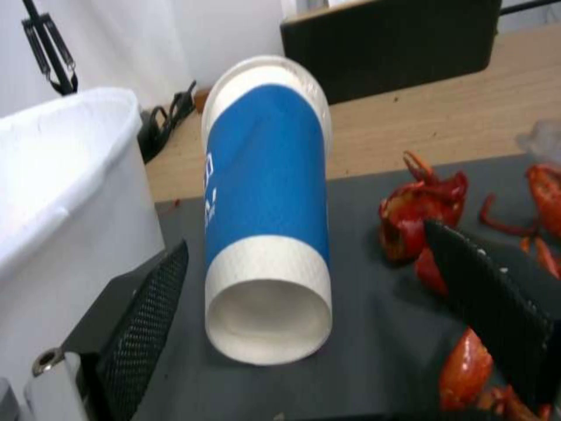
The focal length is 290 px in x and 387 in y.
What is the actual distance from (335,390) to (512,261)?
0.288 ft

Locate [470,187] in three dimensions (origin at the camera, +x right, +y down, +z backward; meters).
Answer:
(0.139, -0.014, -0.205)

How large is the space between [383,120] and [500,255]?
23.7cm

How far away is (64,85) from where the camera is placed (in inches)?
13.71

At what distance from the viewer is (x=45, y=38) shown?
1.134 feet

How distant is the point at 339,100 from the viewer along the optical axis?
13.68 inches

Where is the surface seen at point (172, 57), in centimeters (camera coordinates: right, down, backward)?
(-17.3, -18.8, -45.4)

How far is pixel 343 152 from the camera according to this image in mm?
278

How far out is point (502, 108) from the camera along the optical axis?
0.877ft

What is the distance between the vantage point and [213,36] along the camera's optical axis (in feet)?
1.345

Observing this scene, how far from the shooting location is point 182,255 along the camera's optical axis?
0.359 ft

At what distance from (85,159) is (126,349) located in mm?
186

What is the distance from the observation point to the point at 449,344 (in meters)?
0.138

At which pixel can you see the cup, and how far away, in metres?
[266,205], 0.133 metres

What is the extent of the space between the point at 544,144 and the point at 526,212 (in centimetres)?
7.7

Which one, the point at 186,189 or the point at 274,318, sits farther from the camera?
the point at 186,189

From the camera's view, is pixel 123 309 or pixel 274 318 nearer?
pixel 123 309

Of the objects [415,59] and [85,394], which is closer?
[85,394]
